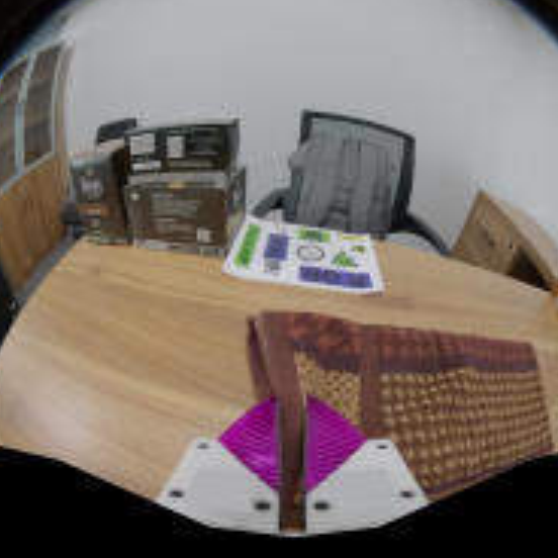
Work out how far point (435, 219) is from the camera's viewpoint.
Around 146.8 cm.
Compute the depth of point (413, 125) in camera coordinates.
Around 113.2 cm.
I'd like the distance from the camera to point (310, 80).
Around 107.1 cm.
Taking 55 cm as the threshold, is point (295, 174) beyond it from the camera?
Yes.
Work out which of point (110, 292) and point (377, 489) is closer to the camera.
Point (377, 489).
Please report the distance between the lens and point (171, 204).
Around 29.2 cm.
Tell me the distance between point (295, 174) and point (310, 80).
Around 79.4 cm.
